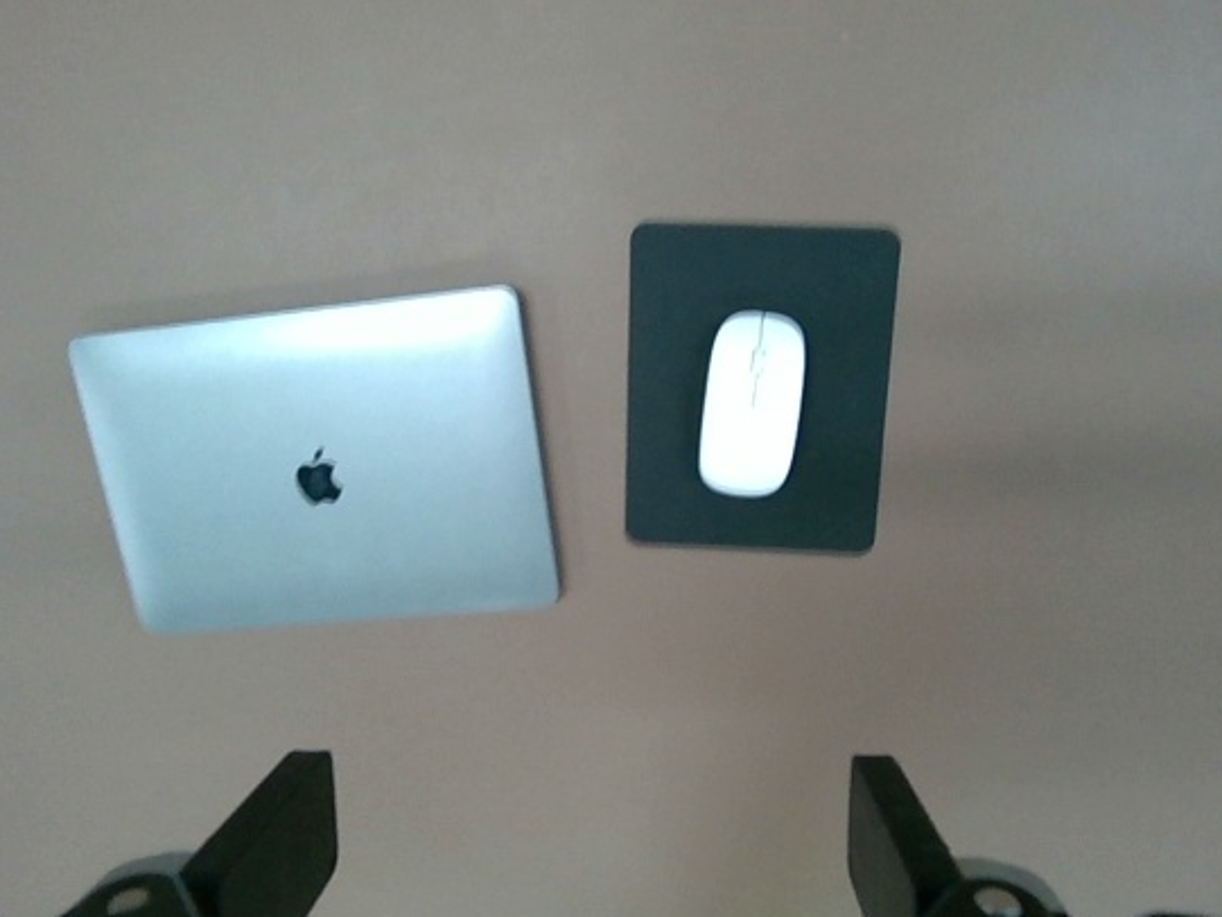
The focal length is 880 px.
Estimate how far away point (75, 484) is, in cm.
60.7
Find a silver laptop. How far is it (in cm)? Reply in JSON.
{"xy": [315, 464], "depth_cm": 58.1}
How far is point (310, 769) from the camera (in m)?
0.141
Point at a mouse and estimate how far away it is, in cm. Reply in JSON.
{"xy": [757, 355], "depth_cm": 53.2}
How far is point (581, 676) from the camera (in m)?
0.616
